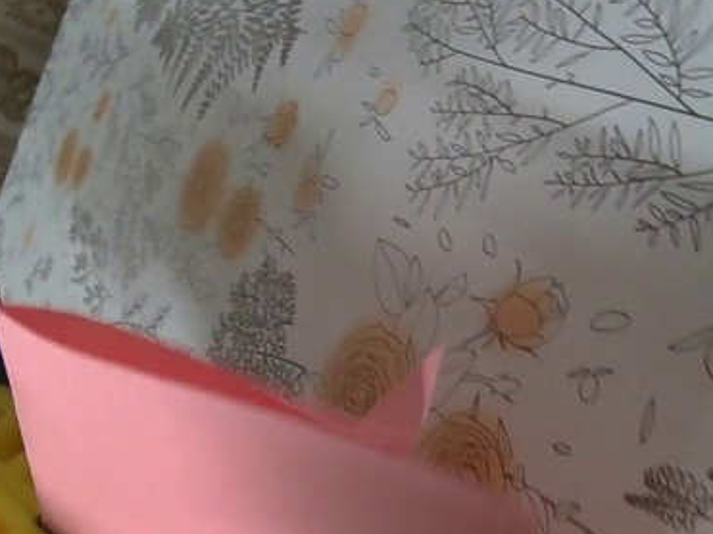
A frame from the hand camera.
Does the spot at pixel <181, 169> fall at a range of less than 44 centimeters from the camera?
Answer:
yes
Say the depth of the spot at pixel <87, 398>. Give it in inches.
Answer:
Looks like 4.7 inches.
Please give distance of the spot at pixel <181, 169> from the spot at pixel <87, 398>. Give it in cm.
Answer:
23.2 centimeters or so.
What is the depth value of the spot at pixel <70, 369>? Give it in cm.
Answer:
That's 11.7 centimeters.
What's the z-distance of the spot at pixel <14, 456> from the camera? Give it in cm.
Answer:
It's about 15.9 centimeters away.
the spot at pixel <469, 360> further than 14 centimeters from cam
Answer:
yes
